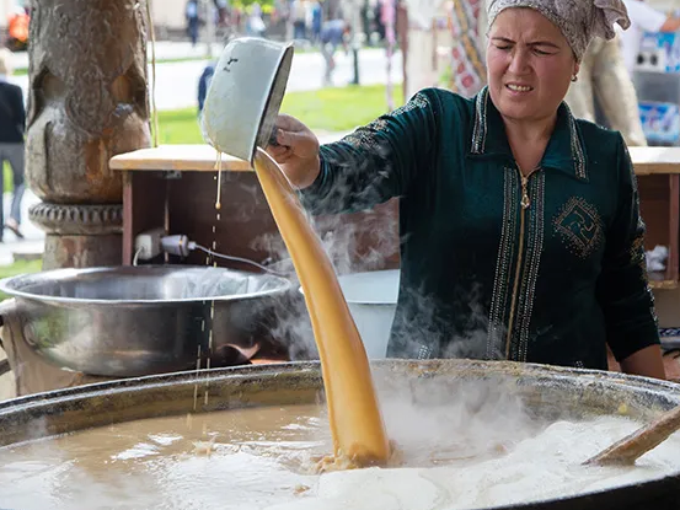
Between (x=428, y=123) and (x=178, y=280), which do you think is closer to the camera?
(x=428, y=123)

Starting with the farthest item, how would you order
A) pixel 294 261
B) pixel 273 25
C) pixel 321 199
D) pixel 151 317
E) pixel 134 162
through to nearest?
pixel 273 25 > pixel 134 162 > pixel 151 317 > pixel 321 199 > pixel 294 261

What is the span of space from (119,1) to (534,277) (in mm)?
2086

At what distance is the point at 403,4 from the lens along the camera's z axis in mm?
15477

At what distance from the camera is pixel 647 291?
2751mm

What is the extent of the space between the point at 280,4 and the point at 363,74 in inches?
433

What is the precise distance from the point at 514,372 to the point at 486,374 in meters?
0.05

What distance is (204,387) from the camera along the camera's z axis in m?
2.26

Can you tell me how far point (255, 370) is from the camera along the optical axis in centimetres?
231

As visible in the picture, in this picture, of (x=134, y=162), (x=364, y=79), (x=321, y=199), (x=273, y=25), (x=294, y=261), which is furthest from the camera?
(x=273, y=25)

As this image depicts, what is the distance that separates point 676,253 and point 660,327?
0.37 metres

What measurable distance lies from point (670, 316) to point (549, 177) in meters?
2.13

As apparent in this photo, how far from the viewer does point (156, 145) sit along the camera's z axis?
4.50 meters

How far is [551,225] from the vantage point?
256cm

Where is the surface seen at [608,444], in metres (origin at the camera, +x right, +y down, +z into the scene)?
(0.42, 0.30, 2.01)

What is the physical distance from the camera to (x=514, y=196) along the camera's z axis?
102 inches

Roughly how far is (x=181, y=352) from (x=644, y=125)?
8254 mm

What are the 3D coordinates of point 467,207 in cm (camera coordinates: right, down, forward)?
(26, -10, 258)

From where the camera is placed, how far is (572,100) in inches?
298

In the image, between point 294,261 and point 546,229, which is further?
point 546,229

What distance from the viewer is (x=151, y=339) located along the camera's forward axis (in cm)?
322

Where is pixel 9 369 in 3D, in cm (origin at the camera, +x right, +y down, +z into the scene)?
(-93, 32, 367)

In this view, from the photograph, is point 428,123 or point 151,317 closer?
point 428,123
